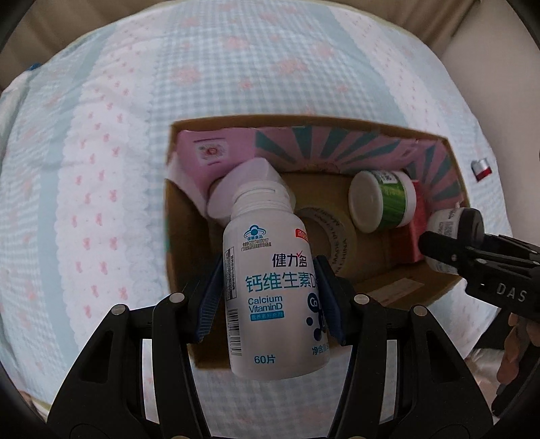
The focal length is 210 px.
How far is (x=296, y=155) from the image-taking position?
19.5cm

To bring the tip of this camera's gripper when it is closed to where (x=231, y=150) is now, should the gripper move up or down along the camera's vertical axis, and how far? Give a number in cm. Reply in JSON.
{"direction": "up", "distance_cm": 8.3}

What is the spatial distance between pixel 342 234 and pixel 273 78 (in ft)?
0.796

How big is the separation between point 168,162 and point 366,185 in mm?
181

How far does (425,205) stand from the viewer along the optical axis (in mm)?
237

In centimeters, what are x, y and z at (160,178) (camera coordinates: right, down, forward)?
(-12.7, -3.3, 21.3)

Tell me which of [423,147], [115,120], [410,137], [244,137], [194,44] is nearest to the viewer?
[244,137]

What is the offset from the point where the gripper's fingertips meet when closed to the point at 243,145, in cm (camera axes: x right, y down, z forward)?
(-2.3, -8.6, 3.4)

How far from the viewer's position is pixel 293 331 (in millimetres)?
75

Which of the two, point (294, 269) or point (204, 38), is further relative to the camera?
point (204, 38)

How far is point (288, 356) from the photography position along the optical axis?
0.069 m

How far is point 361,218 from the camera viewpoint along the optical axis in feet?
0.689

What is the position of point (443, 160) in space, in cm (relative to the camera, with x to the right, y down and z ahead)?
(22.0, -6.1, 19.4)

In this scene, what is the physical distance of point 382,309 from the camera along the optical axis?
0.067 meters

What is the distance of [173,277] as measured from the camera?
109 millimetres

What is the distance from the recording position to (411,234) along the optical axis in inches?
7.96

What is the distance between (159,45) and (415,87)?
1.807 feet

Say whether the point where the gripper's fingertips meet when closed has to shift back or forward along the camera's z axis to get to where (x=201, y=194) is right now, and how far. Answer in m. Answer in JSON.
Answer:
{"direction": "forward", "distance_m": 0.046}

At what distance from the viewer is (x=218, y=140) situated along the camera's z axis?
154 millimetres

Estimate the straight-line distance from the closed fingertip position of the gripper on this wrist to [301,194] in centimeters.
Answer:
11.6

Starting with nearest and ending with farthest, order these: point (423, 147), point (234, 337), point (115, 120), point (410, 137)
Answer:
point (234, 337), point (410, 137), point (423, 147), point (115, 120)

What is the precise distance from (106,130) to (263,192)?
0.890 ft

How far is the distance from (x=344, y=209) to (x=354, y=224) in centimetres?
2.1

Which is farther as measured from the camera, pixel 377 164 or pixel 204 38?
pixel 204 38

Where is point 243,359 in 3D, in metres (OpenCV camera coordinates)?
(-0.012, 0.066, 0.073)

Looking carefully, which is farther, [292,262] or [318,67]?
[318,67]

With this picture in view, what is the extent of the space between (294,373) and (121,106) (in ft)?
1.189
